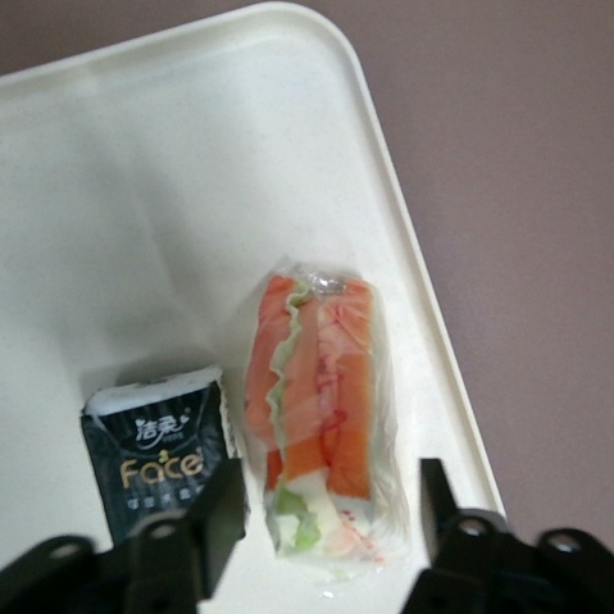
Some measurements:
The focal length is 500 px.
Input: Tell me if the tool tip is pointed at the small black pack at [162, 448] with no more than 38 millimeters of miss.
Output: No.
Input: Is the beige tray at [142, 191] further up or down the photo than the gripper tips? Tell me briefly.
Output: The beige tray at [142, 191] is further up in the photo.
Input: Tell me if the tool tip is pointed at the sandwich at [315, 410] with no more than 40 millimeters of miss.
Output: Yes.
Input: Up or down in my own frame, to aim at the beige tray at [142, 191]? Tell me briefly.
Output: It has to go up to point at the beige tray at [142, 191].
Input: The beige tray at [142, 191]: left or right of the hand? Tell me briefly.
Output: Left, that's it.
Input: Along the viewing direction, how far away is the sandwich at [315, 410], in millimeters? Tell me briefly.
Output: Close to 179 millimeters.
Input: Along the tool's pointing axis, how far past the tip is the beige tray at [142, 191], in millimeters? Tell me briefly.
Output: 71 millimeters.
